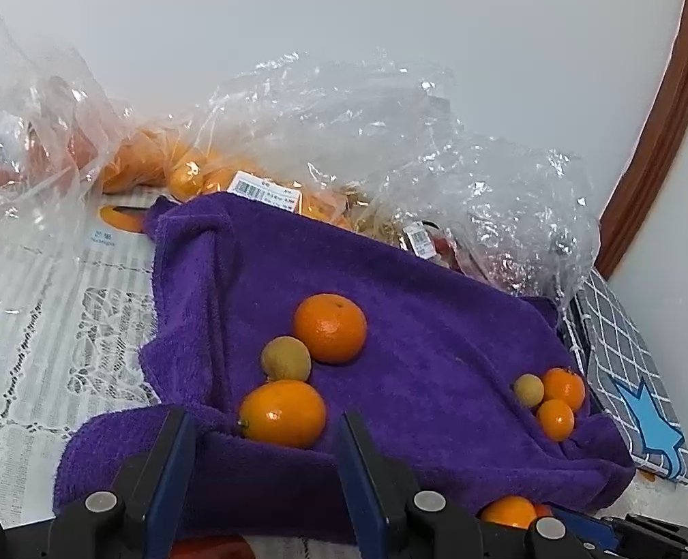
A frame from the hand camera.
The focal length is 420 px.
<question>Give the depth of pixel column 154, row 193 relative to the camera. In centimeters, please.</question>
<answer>It's 31.1 cm away.</answer>
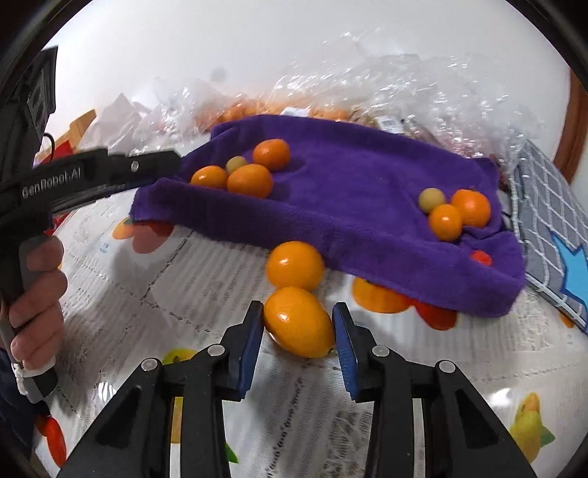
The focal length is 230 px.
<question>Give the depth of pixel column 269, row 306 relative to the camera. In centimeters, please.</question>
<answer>It's 11.2 cm away.</answer>
